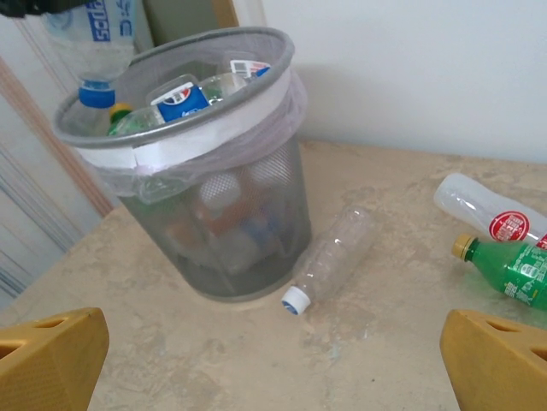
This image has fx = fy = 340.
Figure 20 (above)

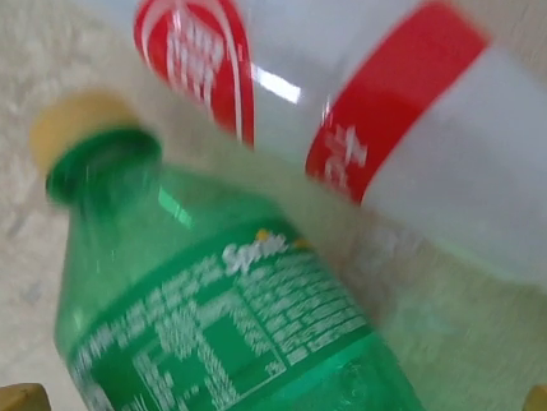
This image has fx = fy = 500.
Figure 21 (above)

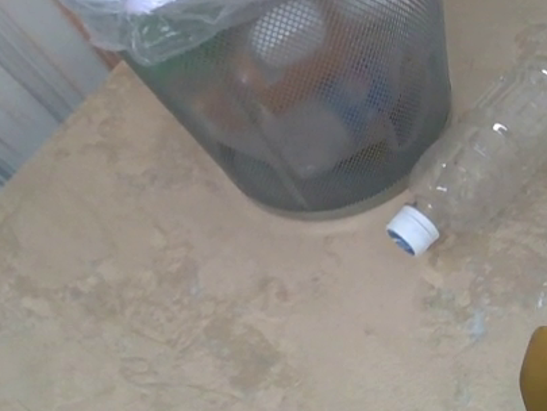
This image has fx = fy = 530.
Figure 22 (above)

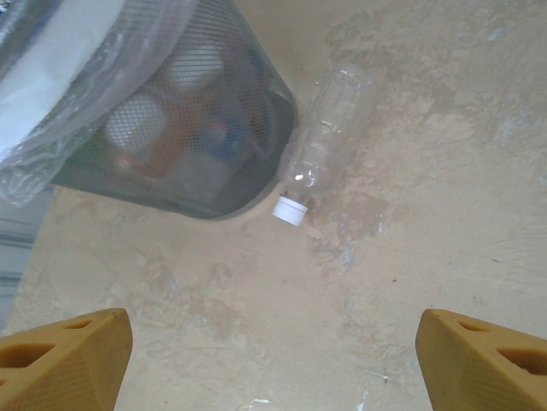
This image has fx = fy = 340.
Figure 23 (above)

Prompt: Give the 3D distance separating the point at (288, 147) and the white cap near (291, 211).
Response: 6.4 cm.

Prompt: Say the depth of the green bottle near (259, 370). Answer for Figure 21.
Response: 8.0 cm.

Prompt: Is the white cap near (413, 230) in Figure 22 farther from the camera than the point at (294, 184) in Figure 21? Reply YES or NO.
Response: YES.

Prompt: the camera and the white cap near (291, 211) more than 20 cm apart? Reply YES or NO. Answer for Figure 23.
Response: YES.

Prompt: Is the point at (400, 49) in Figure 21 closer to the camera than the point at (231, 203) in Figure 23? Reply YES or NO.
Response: YES.

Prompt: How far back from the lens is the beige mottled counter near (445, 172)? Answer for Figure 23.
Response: 31.2 cm.

